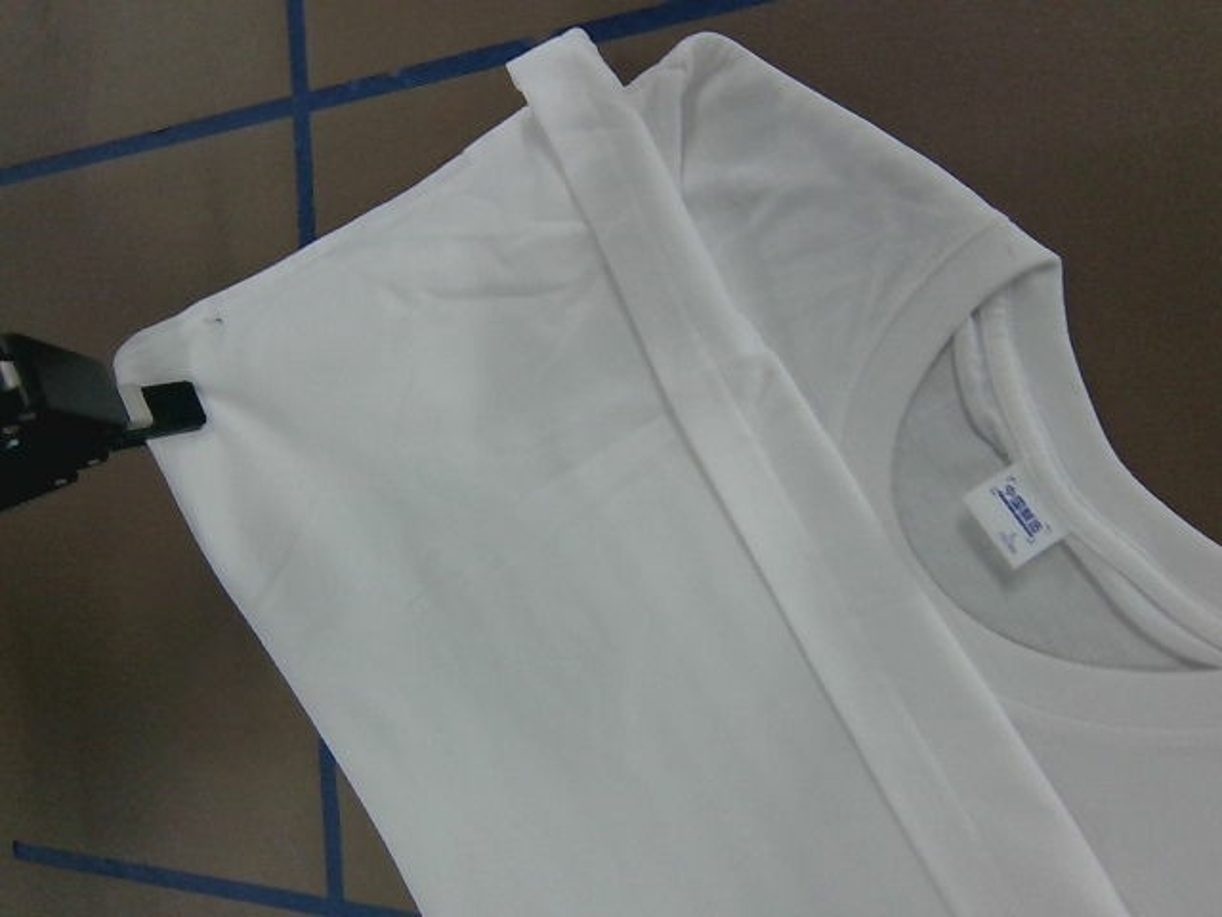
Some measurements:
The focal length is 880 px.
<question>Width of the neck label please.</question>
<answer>around 2.3 centimeters</answer>
